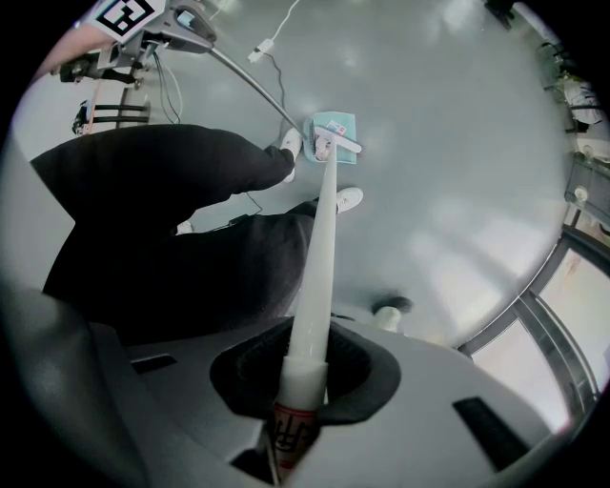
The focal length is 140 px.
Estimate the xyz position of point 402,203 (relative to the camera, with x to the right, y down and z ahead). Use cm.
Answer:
(48.4, -21.2, 64.3)

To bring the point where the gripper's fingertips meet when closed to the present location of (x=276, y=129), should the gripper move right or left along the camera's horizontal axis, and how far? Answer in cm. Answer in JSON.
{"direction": "left", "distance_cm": 16.6}

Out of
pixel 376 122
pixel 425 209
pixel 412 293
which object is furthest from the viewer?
pixel 412 293

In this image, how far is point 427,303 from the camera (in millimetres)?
802

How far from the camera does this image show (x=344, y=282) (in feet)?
3.08

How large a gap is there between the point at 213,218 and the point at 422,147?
149.2cm

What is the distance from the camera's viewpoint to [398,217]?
2.220 ft

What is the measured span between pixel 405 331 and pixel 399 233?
874 millimetres

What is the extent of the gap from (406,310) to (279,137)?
134.5 centimetres

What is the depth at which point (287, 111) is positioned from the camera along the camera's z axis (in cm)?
61.5

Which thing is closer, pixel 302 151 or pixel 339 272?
pixel 302 151

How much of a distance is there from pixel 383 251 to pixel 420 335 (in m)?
0.92

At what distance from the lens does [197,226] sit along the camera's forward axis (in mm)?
1187

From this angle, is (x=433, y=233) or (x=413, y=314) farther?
(x=413, y=314)

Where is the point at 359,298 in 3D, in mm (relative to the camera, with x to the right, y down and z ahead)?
(370, 384, 956)

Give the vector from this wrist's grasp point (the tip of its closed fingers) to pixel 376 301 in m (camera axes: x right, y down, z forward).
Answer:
(0.495, 0.348, 0.815)

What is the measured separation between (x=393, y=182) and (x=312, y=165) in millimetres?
424

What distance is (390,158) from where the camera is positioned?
0.58 meters

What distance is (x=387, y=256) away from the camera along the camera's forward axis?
779 mm

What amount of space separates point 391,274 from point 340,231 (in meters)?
0.42

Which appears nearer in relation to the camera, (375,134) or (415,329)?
(375,134)

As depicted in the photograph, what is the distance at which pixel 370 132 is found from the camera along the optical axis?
554 millimetres

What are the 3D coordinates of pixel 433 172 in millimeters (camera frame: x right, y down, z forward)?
(617, -359, 529)

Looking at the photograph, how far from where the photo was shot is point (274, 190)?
82.6cm

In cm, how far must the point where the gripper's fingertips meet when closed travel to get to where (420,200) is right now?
81.5

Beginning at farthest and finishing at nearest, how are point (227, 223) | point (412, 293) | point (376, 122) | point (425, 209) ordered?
point (227, 223)
point (412, 293)
point (425, 209)
point (376, 122)

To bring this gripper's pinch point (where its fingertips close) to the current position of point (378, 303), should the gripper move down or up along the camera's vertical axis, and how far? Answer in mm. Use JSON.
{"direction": "down", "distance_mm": 365}
